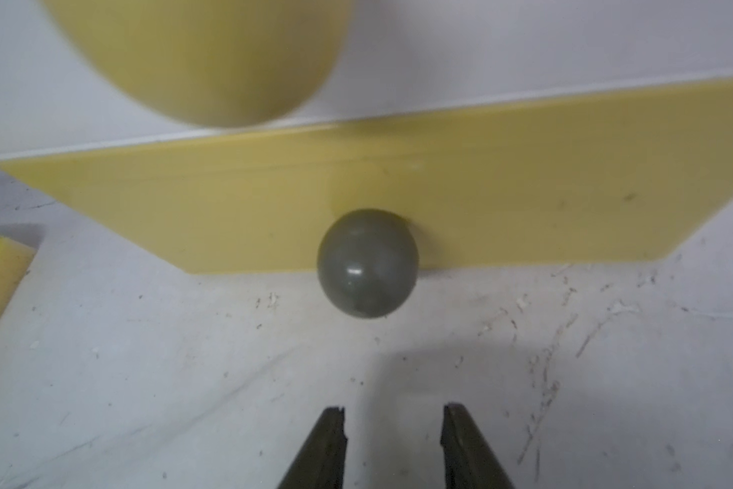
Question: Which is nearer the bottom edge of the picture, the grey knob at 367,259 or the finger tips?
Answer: the finger tips

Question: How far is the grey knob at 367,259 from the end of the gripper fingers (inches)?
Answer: 1.8 in

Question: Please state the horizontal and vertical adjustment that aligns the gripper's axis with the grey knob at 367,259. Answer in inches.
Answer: left by 0.3 in; up by 1.7 in

